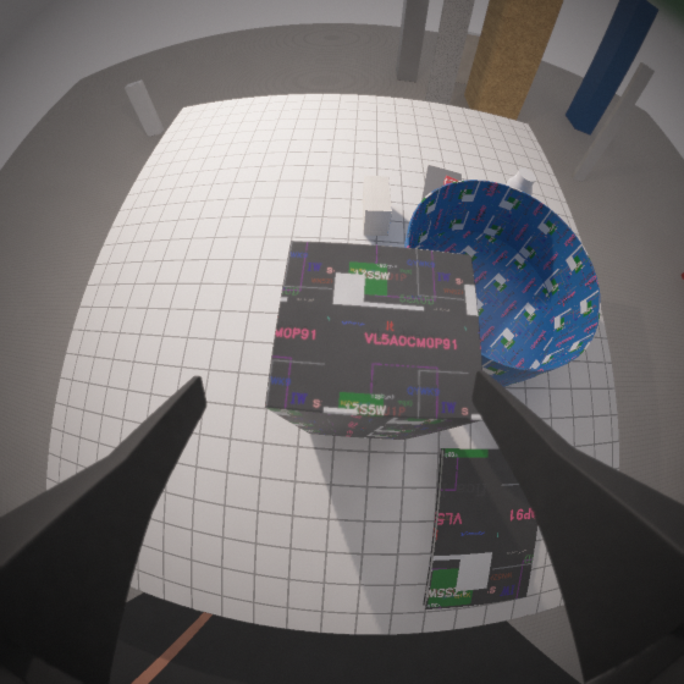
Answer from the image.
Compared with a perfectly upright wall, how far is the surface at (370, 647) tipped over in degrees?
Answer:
0 deg
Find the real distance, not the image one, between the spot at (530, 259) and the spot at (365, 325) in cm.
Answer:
40.8 centimetres
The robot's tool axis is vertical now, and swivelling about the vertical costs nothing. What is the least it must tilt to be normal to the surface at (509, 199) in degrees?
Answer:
88 deg
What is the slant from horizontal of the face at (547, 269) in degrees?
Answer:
87 deg
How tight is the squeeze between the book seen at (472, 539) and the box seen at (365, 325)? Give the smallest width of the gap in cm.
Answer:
4.6 centimetres
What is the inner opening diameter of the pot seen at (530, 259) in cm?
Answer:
25.3 centimetres
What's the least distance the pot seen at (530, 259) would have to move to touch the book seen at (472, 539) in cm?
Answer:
7.7 centimetres
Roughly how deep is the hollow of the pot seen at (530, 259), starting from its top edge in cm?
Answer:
10.3 centimetres
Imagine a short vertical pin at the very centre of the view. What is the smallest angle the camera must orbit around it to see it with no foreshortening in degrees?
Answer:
71 deg
